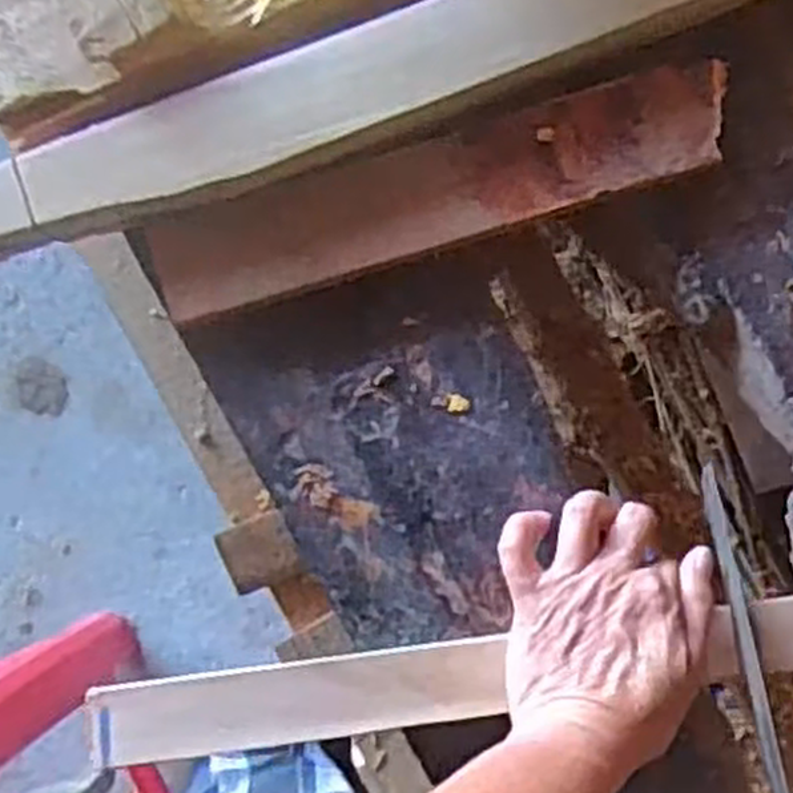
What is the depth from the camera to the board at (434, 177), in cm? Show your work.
Edges: (158, 279), (724, 103)
Actual size across the view ~ 29.5 cm
Size in pixels = sqrt((724 - 158)**2 + (279 - 103)**2) = 593 px
Focal length ~ 1050 px
Distance = focal length * actual size / size in pixels = 1050 * 29.5 / 593 = 52.2 cm
